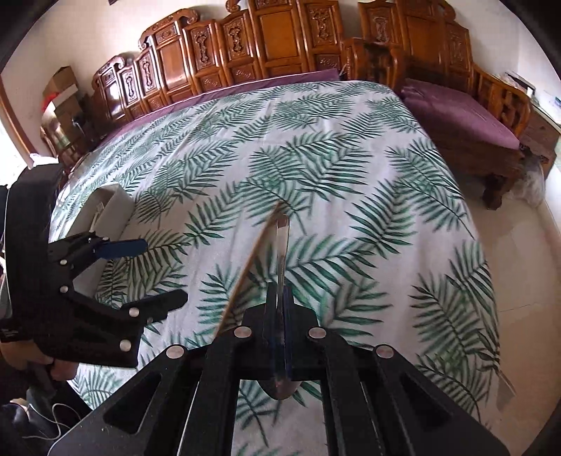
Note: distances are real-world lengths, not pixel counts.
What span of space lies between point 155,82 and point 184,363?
1.705m

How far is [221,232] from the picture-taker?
0.812ft

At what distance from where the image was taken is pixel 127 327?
0.323ft

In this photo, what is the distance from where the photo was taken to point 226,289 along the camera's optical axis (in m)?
0.206

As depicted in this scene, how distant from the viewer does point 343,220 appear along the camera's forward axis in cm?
22.6

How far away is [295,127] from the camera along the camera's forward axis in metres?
0.354

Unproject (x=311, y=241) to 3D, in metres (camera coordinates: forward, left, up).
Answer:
(0.219, -0.033, -0.004)

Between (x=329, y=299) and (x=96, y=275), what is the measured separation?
33.0 centimetres

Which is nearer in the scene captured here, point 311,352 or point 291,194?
point 311,352

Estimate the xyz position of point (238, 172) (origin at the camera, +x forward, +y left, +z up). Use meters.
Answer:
(0.307, 0.060, 0.096)

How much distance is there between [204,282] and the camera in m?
0.214

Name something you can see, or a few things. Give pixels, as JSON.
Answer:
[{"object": "metal utensil", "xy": [282, 246]}]

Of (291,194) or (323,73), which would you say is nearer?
(291,194)

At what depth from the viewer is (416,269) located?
17.8cm

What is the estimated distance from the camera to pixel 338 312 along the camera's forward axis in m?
0.174

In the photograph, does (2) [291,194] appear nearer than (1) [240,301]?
No

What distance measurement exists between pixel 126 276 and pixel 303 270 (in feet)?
0.778

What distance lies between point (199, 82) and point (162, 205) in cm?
122.0
